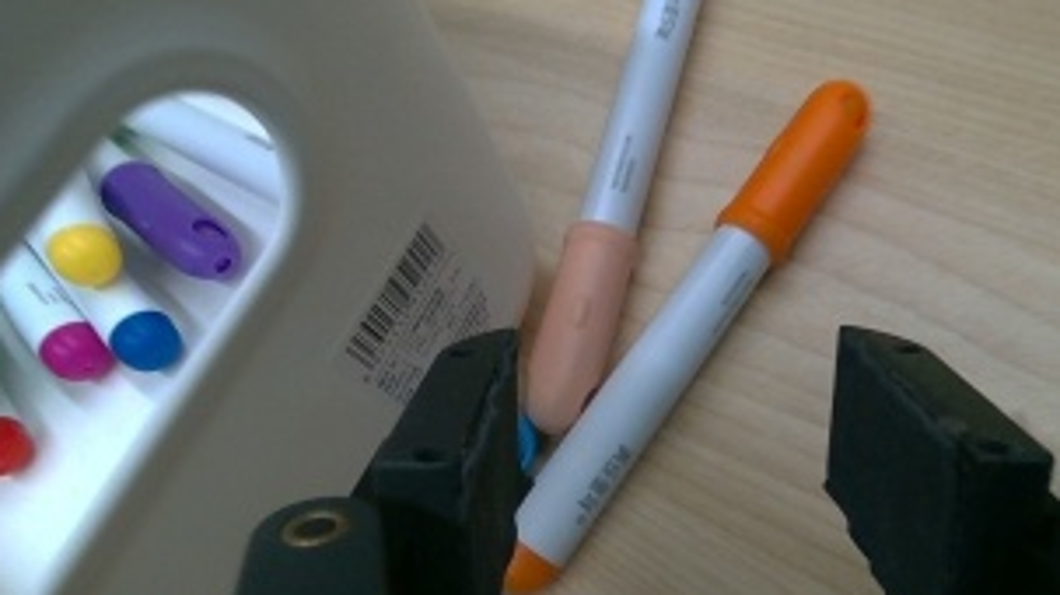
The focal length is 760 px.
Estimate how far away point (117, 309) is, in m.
0.186
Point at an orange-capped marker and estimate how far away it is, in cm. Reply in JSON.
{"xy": [767, 215], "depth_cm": 16.6}
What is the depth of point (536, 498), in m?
0.154
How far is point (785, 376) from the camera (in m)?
0.167
